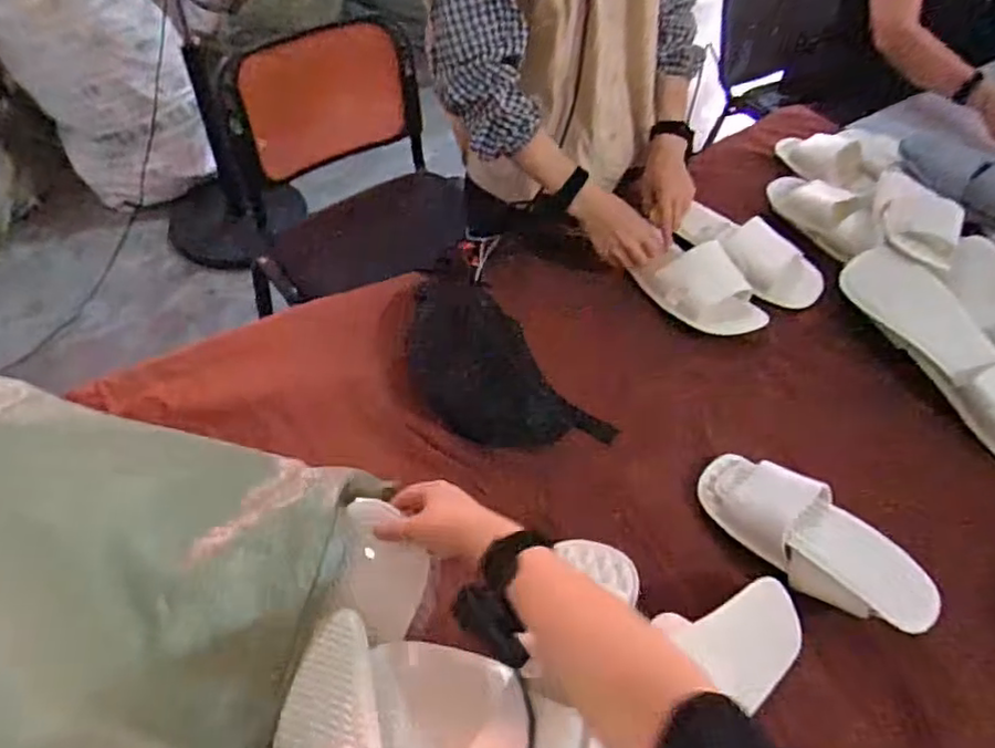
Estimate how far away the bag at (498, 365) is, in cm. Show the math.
Endpoints: (444, 270), (605, 443)
Real size: about 30.0 cm
Apparent size = sqrt((605 - 444)^2 + (443 - 270)^2) = 236 px
Focal length: about 710 px
Depth = focal length * real size / apparent size = 710 * 30.0 / 236 = 90.3 cm
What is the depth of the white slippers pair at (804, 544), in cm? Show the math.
Endpoints: (717, 456), (928, 631)
Real size: about 28.8 cm
Apparent size = sqrt((928 - 717)^2 + (631 - 456)^2) = 274 px
Depth = focal length * real size / apparent size = 710 * 28.8 / 274 = 74.6 cm
